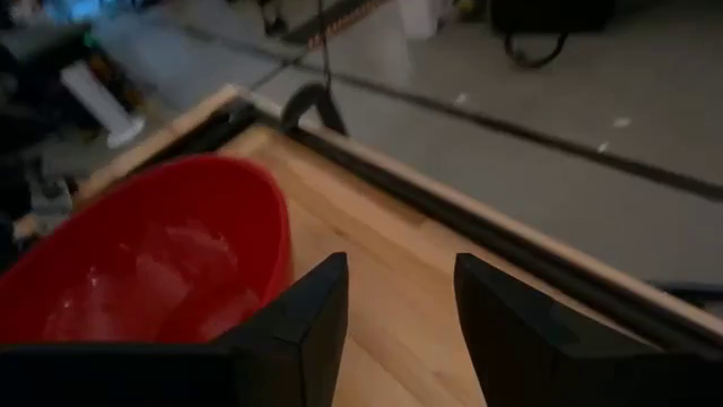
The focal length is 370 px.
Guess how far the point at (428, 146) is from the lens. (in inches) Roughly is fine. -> Around 69 in
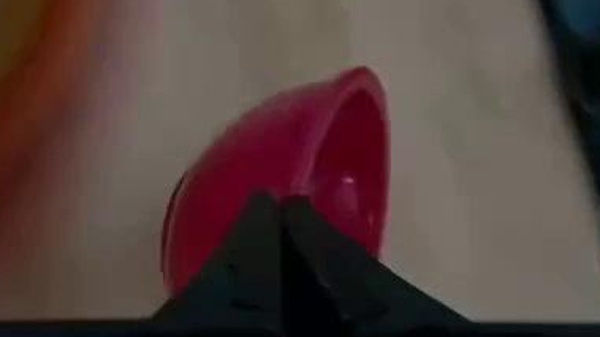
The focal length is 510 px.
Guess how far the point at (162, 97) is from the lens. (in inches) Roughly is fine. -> Around 9 in
